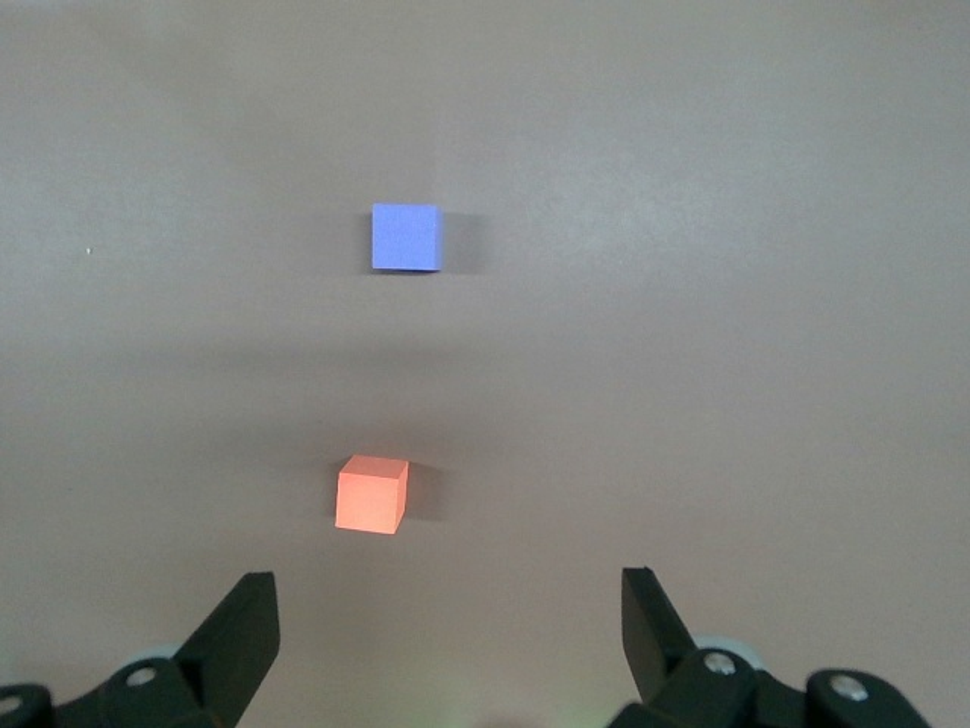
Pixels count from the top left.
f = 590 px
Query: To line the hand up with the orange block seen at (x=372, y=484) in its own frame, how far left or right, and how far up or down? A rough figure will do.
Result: 104 millimetres left, 110 millimetres down
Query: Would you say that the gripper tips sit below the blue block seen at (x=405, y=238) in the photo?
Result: yes
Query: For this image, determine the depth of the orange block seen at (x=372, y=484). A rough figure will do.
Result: 596 millimetres
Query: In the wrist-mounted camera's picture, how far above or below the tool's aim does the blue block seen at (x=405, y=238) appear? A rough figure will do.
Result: 133 millimetres up
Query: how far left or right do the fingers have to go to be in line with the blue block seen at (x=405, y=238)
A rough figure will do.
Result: 63 millimetres left
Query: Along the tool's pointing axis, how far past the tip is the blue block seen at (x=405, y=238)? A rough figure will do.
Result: 404 millimetres
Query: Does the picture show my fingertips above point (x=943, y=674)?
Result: yes
